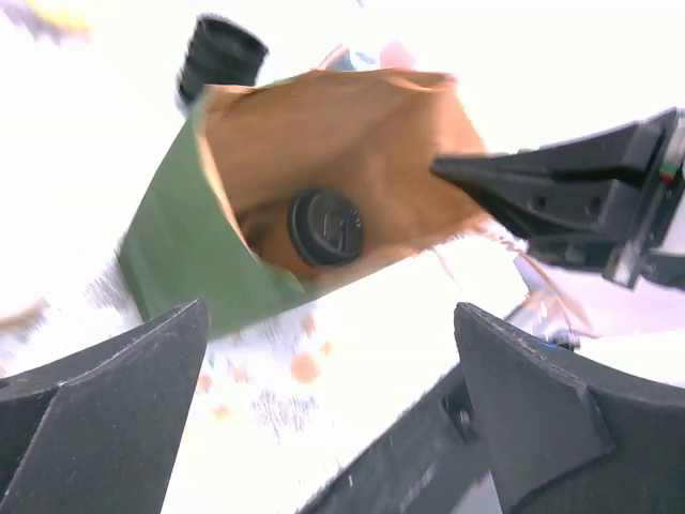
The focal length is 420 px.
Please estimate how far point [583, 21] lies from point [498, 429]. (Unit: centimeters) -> approx. 74.1 cm
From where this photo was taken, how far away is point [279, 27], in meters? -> approx. 0.678 m
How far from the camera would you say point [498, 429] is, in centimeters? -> approx. 11.0 cm
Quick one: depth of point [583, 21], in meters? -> approx. 0.629 m
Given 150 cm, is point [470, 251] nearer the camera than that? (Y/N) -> Y
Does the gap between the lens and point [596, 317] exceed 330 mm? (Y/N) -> Y
